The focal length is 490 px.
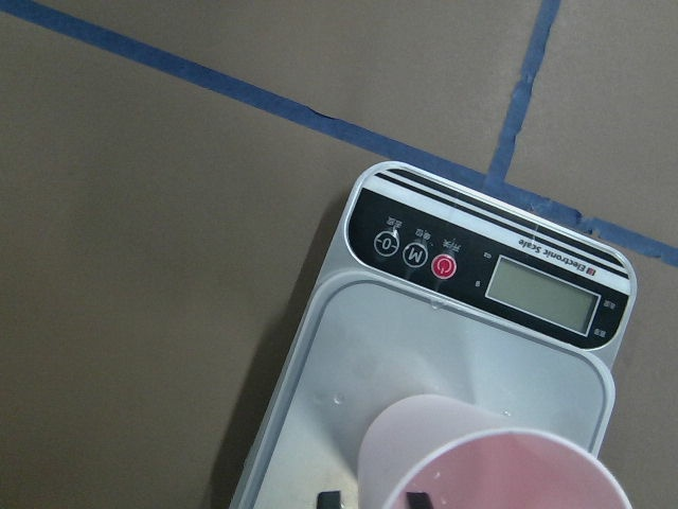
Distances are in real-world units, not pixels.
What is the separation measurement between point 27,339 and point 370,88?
0.675ft

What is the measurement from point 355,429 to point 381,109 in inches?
6.07

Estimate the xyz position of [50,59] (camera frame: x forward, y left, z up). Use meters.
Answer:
(0.236, 0.139, 0.095)

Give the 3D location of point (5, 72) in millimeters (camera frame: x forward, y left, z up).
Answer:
(234, 159, 88)

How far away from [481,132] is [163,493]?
23.8cm

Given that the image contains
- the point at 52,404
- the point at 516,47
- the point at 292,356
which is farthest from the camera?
the point at 516,47

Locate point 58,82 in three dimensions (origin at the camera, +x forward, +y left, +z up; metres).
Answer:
(0.236, 0.135, 0.084)

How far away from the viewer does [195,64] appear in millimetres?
242

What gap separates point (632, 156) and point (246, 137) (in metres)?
0.202

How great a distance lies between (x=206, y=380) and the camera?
23.9 centimetres

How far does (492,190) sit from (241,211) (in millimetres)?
128

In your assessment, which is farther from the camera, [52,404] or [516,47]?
[516,47]

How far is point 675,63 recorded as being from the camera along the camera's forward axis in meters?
0.264

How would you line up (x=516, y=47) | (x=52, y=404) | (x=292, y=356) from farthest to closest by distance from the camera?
(x=516, y=47)
(x=52, y=404)
(x=292, y=356)

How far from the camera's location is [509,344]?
8.62 inches

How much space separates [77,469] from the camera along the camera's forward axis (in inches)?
9.15

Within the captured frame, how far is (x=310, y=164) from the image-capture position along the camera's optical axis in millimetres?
246

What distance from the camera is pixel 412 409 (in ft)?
0.677

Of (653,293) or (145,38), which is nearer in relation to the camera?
(145,38)

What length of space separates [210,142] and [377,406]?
0.147 m

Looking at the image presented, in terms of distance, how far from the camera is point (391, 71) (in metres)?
0.250

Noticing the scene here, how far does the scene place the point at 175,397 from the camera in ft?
0.779

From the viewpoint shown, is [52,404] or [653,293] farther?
[653,293]
